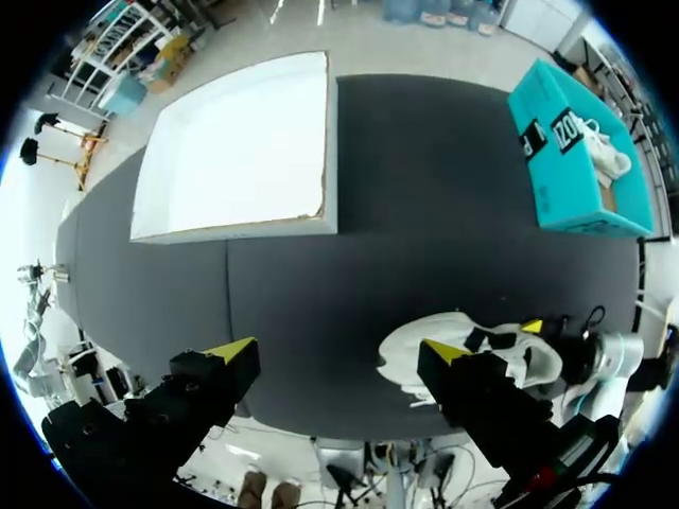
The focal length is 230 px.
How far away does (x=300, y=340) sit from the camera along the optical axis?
335mm

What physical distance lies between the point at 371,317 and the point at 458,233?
0.182 metres

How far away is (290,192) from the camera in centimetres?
33.6

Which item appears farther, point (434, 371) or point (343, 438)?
point (343, 438)

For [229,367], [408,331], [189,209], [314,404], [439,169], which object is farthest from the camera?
[189,209]

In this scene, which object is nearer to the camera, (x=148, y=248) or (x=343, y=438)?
(x=343, y=438)

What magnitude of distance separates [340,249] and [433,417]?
0.342m

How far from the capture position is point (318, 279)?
330 millimetres

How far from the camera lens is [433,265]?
1.012ft

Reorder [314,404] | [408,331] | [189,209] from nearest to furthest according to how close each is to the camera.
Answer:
[408,331]
[314,404]
[189,209]

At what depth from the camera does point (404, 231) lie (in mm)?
314

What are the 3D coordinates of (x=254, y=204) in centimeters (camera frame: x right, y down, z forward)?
(-14.3, -9.3, 34.4)

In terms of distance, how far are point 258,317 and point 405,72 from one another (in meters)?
0.534

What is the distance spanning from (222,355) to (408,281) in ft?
0.911

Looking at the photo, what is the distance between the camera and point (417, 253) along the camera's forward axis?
31.2 centimetres

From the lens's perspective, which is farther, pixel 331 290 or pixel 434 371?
pixel 331 290

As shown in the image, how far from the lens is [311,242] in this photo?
13.08 inches

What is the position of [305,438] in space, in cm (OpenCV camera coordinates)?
(-23.1, 116.4, 110.9)

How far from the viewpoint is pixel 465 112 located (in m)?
0.297

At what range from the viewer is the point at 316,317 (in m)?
0.331

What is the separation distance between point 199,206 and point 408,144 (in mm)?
390

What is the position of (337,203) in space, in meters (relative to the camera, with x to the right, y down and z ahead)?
(-0.004, -0.085, 0.327)

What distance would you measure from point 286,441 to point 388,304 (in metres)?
1.500
